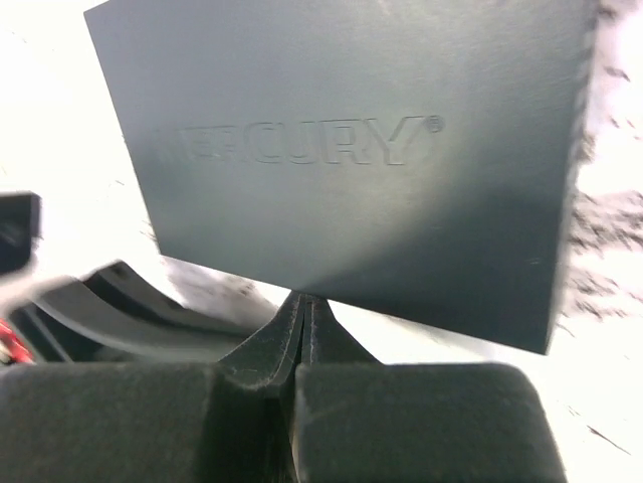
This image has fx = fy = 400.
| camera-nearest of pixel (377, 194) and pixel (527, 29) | Pixel (527, 29). |
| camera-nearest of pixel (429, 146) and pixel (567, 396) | Pixel (429, 146). |
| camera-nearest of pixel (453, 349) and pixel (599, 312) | Pixel (599, 312). |
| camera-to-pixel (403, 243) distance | 103mm. |
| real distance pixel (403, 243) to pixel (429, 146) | 27mm. |
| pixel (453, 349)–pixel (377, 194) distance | 70mm. |
